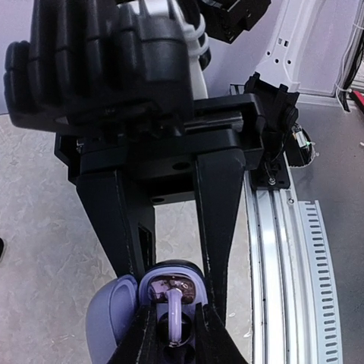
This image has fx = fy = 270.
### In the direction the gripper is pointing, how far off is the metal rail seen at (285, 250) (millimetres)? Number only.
218

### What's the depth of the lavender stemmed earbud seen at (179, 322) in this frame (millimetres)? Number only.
81

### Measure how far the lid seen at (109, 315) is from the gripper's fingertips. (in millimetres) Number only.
26

